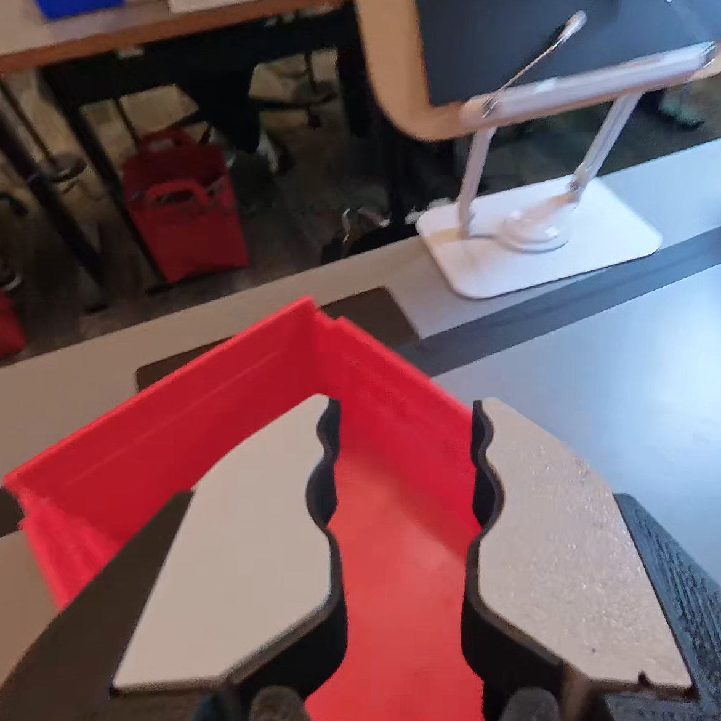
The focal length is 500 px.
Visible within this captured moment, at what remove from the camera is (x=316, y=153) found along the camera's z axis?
7.817 feet

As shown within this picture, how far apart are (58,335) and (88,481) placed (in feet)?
5.381

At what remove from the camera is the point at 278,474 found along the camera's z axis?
0.097 metres

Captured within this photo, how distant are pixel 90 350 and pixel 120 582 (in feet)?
1.635

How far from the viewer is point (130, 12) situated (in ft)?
4.564

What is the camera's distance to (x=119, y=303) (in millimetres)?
1816

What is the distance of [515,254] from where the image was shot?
1.735 ft

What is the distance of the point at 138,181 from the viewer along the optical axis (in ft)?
6.256

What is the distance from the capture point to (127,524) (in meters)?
0.345

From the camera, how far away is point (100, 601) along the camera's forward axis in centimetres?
7.1

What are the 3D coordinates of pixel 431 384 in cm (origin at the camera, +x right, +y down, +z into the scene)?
(4.2, 1.7, 28.7)

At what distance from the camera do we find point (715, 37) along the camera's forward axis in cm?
42.3

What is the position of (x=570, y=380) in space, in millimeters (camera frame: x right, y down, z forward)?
(179, 20, 406)

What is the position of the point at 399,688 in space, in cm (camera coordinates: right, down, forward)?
(2.3, 19.3, 26.1)
